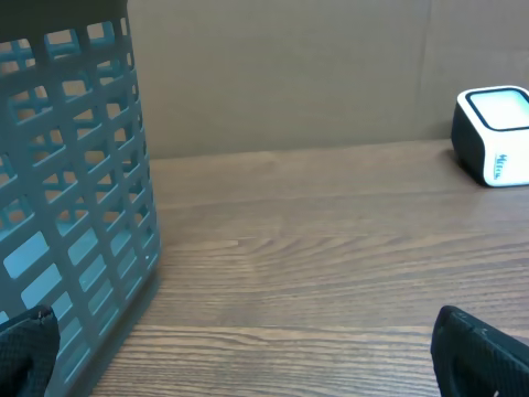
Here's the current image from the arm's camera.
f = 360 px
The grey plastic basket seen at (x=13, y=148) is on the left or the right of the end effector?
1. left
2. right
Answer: 1
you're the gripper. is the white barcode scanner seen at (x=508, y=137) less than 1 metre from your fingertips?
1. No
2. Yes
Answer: 2
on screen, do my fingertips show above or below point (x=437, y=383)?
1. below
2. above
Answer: 2
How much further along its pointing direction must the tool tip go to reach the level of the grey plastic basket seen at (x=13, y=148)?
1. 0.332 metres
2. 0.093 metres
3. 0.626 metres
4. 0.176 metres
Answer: 2
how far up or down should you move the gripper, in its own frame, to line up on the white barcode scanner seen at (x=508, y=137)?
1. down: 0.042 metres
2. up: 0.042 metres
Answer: 1
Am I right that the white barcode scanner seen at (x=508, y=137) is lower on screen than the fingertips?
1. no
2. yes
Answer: 1
